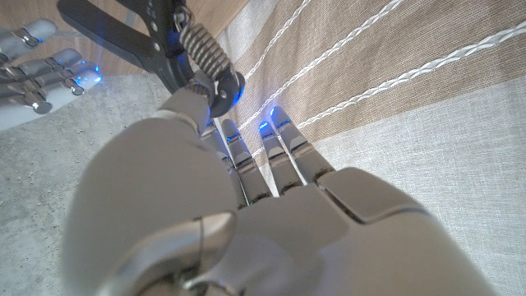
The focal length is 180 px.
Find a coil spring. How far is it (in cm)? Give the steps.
Position in the image: (201, 45)
Edge pixels: (188, 53), (210, 34)
Size in pixels = √((210 − 188)² + (53 − 34)²) = 29 px
True size ≈ 1.5 cm
Depth = focal length × true size ÷ size in pixels = 180 × 1.5 ÷ 29 = 9.3 cm
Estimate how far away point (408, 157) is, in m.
0.34
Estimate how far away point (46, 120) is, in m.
0.51
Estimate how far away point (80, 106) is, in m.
0.55
